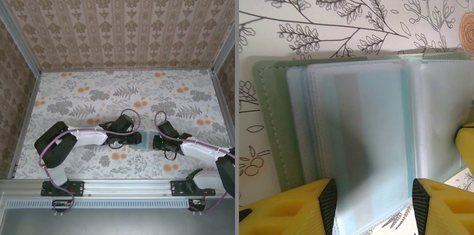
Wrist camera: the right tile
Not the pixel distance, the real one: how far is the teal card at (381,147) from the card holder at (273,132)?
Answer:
2.2 inches
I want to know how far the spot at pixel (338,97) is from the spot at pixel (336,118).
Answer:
0.4 inches
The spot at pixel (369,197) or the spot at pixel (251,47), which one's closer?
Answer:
The spot at pixel (251,47)
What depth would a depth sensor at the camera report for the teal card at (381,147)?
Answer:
4.2 inches
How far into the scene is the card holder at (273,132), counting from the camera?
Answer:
3.5 inches
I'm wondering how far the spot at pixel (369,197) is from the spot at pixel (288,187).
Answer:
1.7 inches
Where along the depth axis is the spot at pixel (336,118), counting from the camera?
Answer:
3.7 inches
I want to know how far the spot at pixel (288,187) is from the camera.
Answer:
3.7 inches
